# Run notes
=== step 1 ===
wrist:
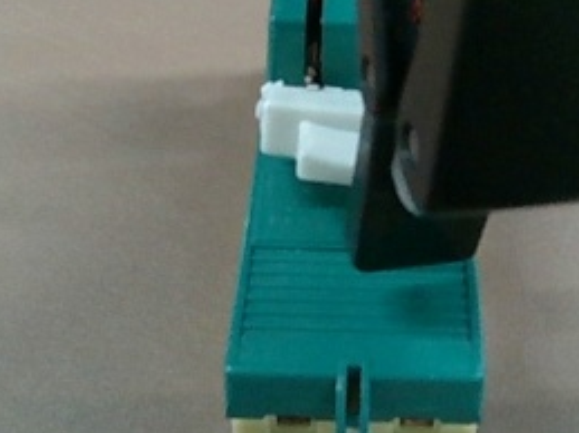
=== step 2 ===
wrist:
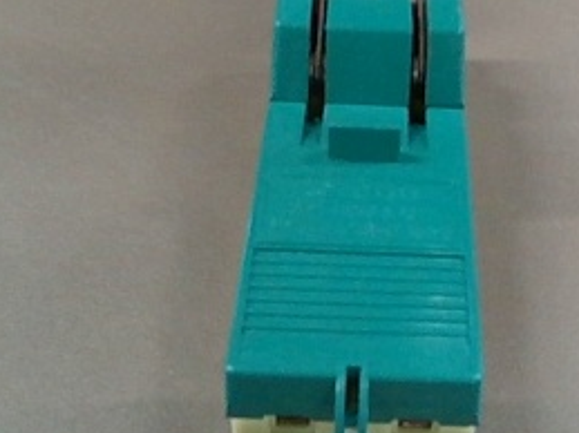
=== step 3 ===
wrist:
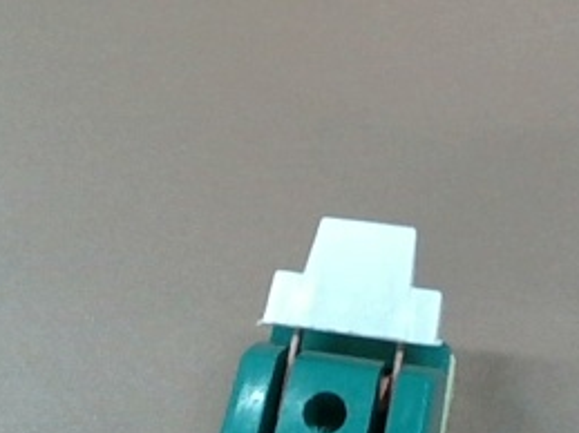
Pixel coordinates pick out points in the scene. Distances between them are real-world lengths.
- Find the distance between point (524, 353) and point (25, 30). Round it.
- About 21 centimeters, straight-line.
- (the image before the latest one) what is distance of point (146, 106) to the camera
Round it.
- Maybe 24 centimeters.
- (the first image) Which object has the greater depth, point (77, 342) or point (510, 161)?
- That's point (77, 342).
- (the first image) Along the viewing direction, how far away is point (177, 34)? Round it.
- Depth: 26 centimeters.
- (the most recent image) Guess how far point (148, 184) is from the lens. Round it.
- 27 centimeters from the camera.
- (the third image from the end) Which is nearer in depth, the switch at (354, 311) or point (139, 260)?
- The switch at (354, 311) is nearer.
